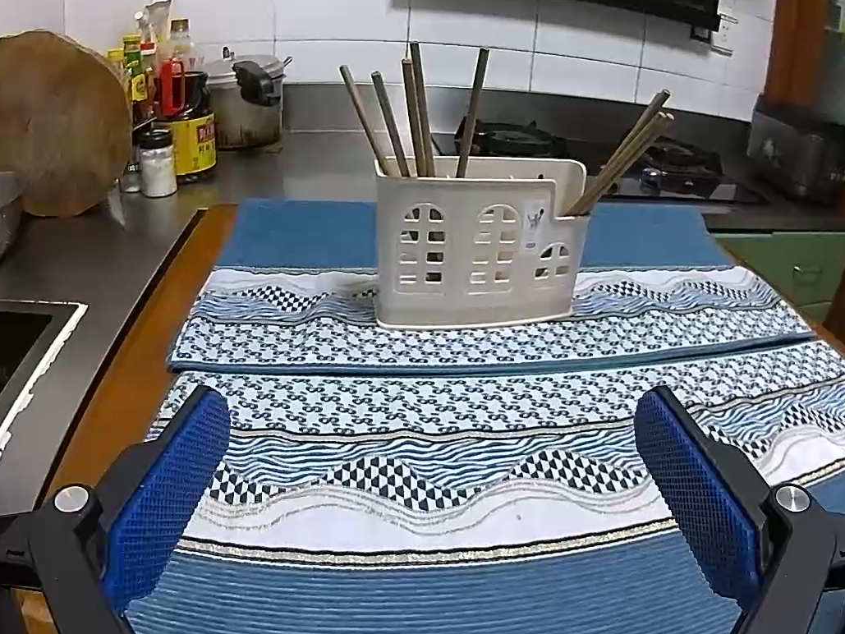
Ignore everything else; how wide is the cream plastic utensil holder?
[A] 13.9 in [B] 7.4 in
[B] 7.4 in
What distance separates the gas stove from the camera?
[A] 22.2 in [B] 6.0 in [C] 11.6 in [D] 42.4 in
[D] 42.4 in
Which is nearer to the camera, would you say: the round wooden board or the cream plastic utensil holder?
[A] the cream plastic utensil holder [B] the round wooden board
[A] the cream plastic utensil holder
